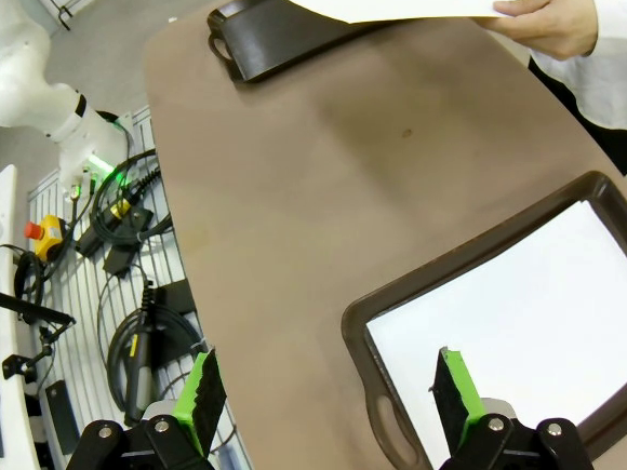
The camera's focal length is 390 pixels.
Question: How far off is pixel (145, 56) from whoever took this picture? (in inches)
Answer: It's about 30 inches away.

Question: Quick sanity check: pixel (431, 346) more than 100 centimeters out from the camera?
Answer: No

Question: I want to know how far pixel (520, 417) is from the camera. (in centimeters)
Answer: Depth: 34 centimeters.

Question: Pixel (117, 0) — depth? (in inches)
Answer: The camera is 115 inches from pixel (117, 0).

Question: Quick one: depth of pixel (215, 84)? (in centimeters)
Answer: About 66 centimeters from the camera.

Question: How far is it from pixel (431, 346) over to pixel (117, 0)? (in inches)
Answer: Best guess: 158 inches.

